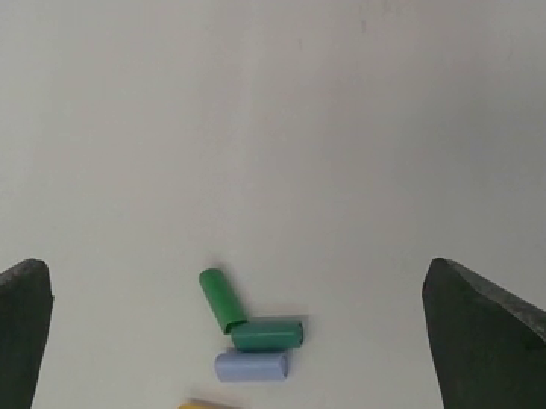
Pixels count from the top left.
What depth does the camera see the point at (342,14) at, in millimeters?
351
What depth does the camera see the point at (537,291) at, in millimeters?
264
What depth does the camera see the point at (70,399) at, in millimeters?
311
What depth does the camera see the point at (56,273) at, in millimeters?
343
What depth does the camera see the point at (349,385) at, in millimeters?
273
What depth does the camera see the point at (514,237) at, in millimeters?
275
